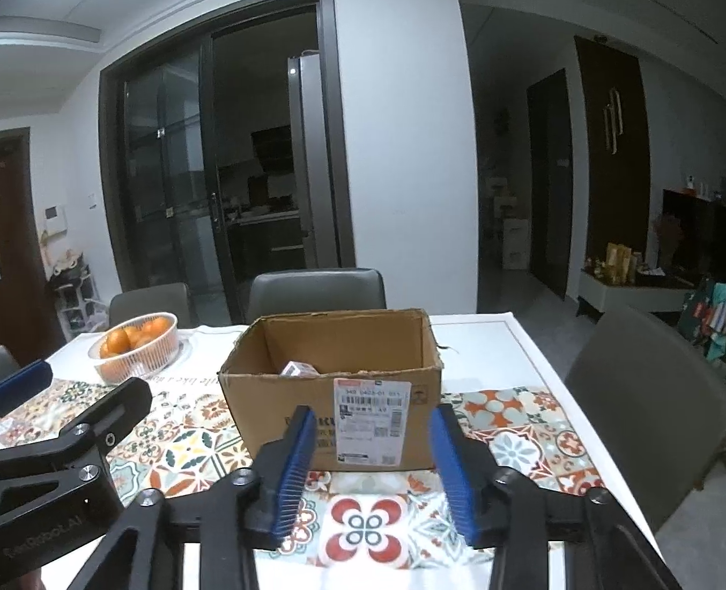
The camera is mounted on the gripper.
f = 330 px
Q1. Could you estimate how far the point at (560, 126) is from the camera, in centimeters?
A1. 226.9 centimeters

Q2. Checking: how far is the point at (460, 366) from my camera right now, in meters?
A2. 0.560 meters

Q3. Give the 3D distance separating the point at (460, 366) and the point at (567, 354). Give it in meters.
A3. 1.702 meters

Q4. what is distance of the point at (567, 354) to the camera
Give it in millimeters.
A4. 1807 millimeters

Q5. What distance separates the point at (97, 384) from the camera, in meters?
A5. 0.578 meters

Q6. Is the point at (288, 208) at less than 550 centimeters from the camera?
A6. yes

